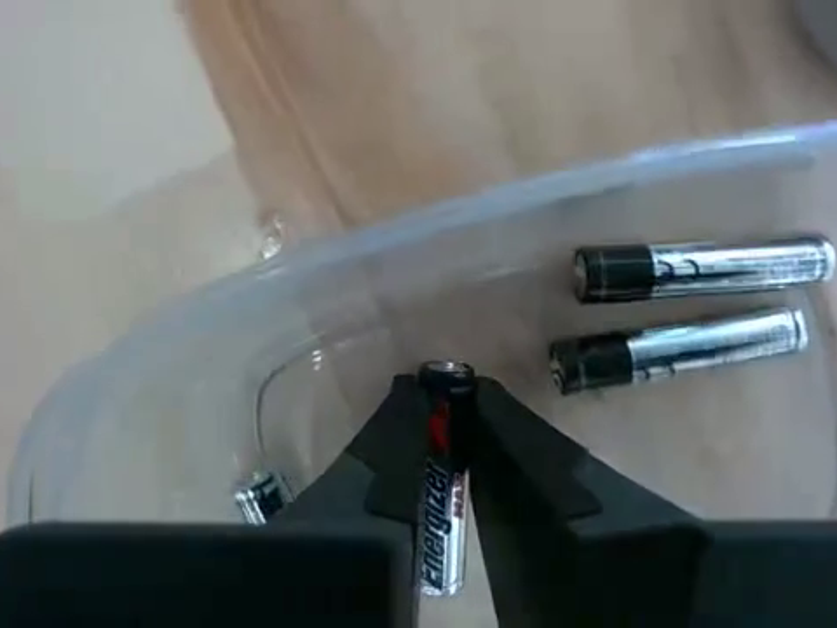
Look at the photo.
Operator: Starting from the middle of the photo, should the arm slide left or right to avoid the battery at (x=626, y=273)?
Robot: left
Operator: With the least rotation, the arm should get the battery at (x=626, y=273) off the edge of the image. Should the camera yaw left or right?
Robot: left
Operator: Which half of the frame is the worse place to drop a tool that must not touch the part of the container at (x=239, y=386), right or left?
Robot: left
